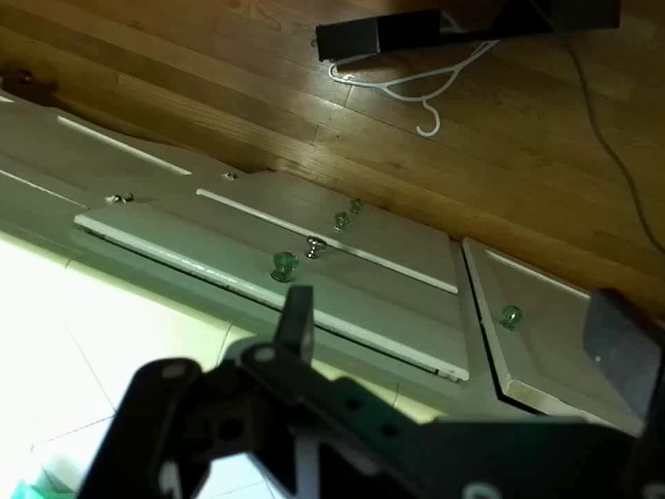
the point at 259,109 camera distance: 123.7 centimeters
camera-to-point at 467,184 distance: 118.4 centimeters
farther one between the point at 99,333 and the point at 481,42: the point at 481,42
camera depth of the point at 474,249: 111.7 centimeters
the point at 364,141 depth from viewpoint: 120.8 centimeters
